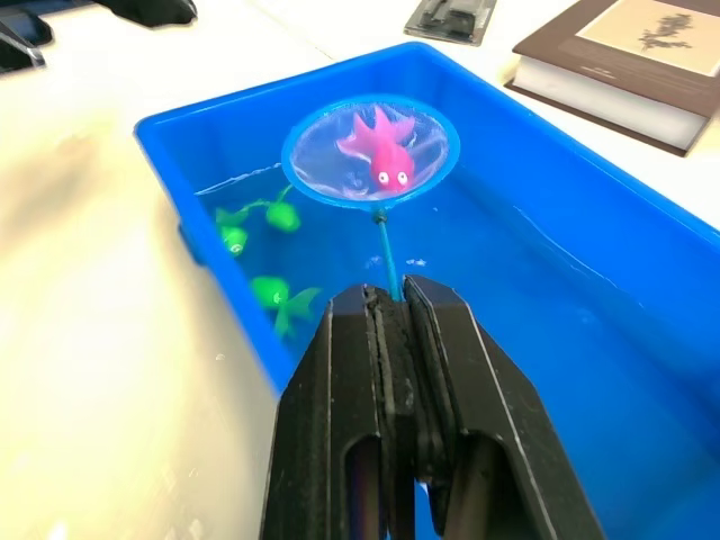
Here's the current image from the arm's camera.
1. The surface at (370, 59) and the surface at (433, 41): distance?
Approximately 8.9 in
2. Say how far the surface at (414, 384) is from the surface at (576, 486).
Approximately 0.9 in
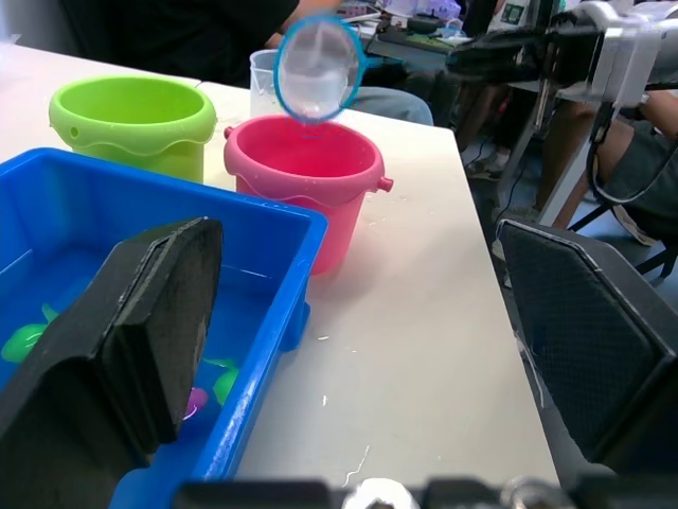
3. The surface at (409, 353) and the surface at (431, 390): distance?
Approximately 1.2 in
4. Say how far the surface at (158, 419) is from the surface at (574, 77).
Approximately 12.7 in
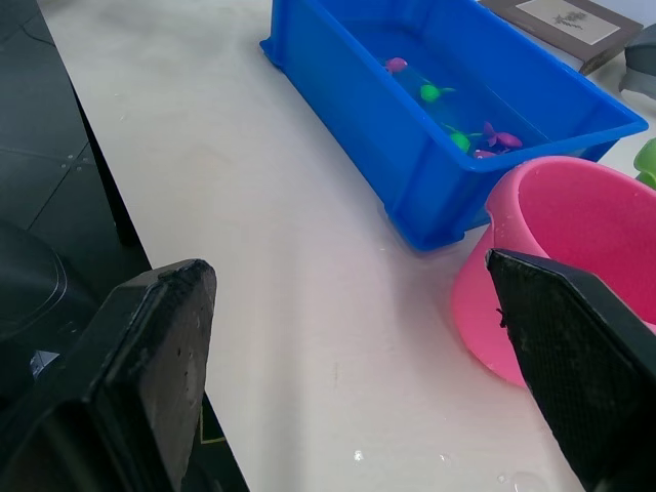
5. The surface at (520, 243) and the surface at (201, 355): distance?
Approximately 6.0 in
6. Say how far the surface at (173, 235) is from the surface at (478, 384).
Approximately 8.3 in
